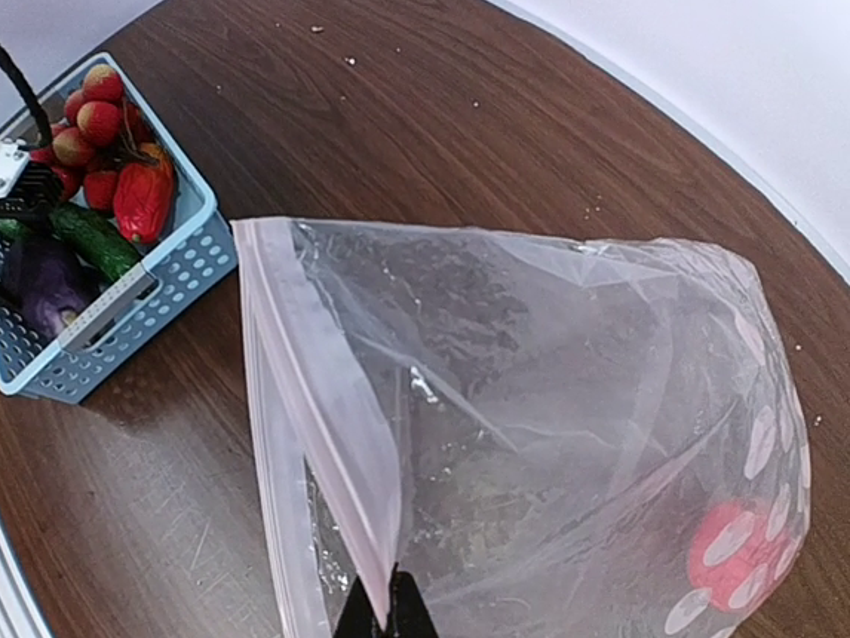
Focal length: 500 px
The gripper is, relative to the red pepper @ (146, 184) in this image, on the right.
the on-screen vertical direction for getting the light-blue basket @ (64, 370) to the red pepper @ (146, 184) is up
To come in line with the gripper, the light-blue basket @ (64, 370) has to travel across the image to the right.
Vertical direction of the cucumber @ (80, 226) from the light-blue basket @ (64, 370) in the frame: up
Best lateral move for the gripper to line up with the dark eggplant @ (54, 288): left.
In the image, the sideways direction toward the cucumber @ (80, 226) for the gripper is left.
